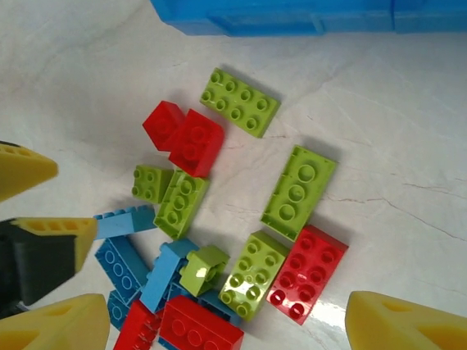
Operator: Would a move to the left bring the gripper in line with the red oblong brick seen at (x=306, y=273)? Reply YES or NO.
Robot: NO
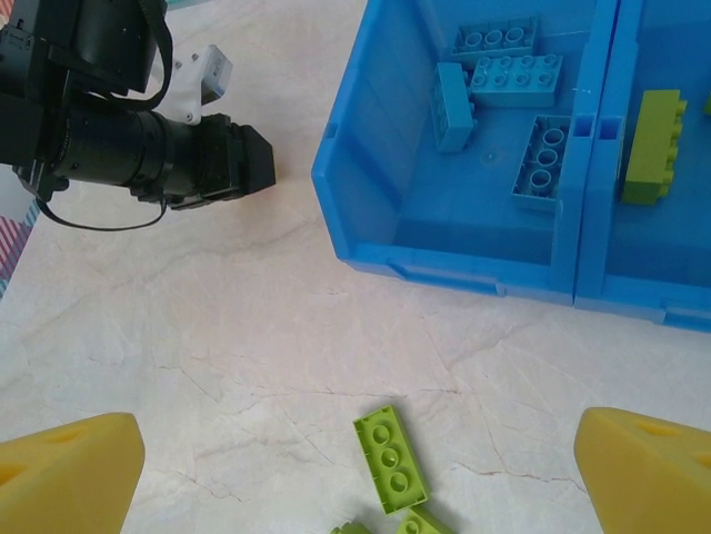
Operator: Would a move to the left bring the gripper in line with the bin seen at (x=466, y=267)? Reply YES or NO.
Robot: NO
